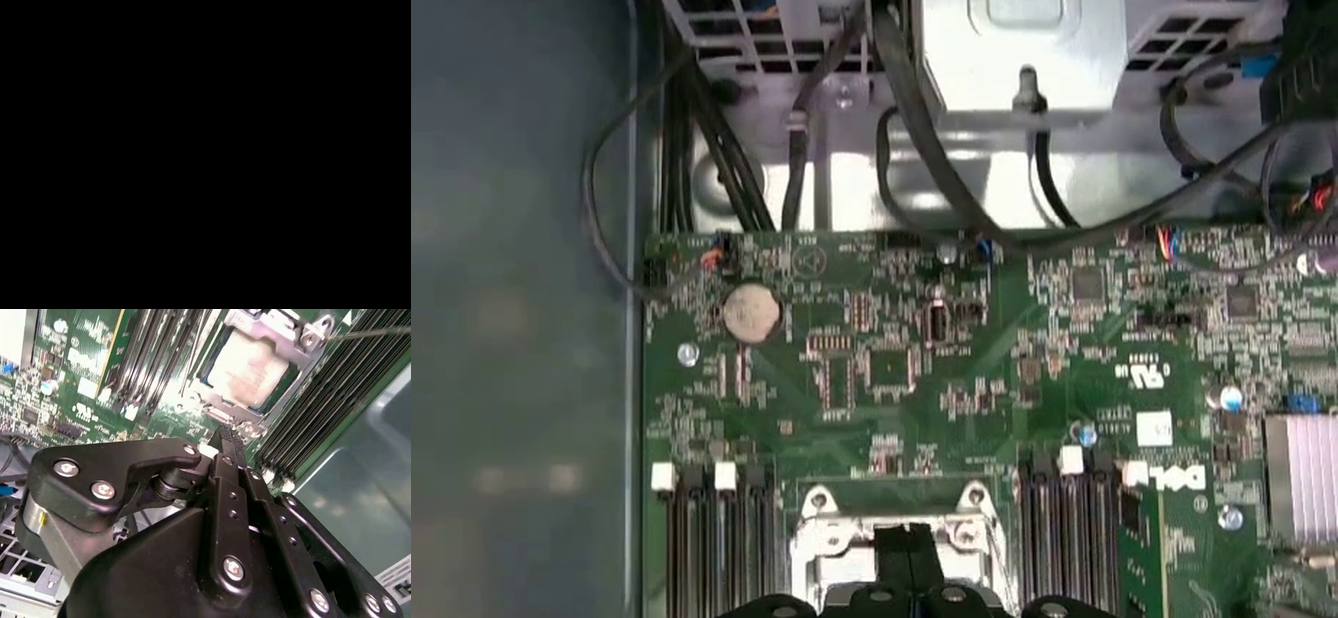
What depth does the camera see the motherboard socket @ x=276, y=331 at?
a: 146 mm
b: 287 mm
Answer:
a
Give the depth of point x=230, y=531 relative to the camera.
a: 122 mm
b: 75 mm
Answer:
b
Estimate the distance between the camera and point x=199, y=535.
a: 205 mm
b: 77 mm
c: 126 mm
Answer:
b
Camera distance of point x=147, y=431?
a: 101 mm
b: 206 mm
Answer:
b
how far between the motherboard socket @ x=276, y=331 and point x=17, y=596
a: 268 mm
b: 505 mm
c: 142 mm
Answer:
a
